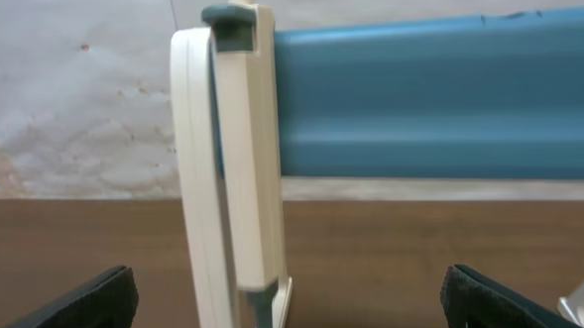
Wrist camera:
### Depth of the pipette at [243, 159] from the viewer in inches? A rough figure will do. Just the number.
6

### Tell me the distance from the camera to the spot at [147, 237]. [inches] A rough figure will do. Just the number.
18

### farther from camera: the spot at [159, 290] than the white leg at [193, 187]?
Yes

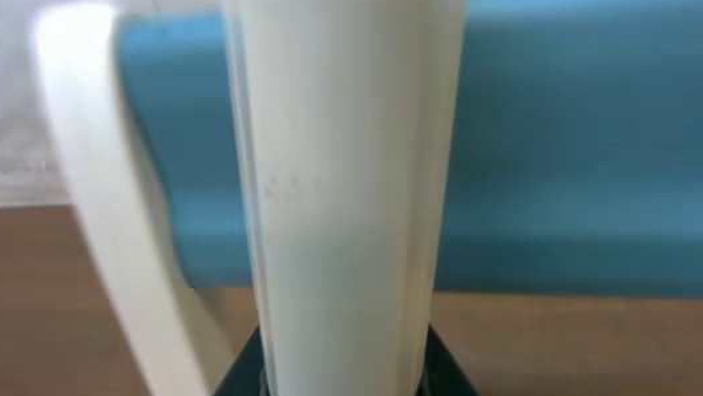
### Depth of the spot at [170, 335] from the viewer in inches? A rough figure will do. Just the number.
5

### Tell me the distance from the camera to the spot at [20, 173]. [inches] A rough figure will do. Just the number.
20

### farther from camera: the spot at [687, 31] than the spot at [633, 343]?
No

